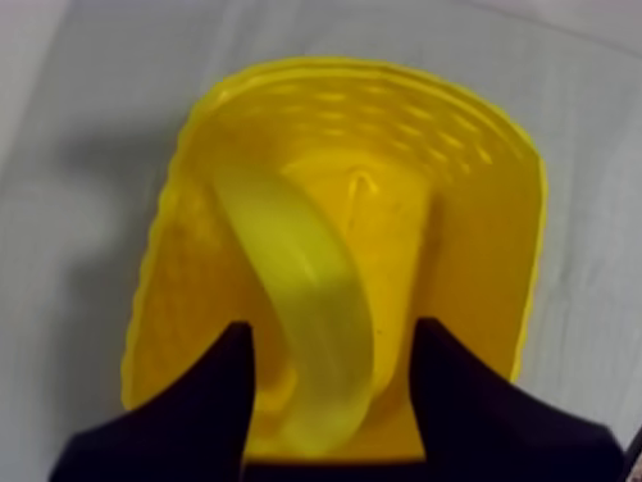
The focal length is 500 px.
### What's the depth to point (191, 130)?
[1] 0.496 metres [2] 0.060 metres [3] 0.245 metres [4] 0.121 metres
3

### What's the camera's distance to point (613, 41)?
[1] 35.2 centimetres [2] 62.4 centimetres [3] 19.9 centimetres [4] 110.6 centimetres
1

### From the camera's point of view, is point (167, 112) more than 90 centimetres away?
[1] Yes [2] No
2

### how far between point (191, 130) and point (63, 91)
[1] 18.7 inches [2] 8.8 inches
2

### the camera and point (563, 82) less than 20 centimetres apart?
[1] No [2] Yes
1

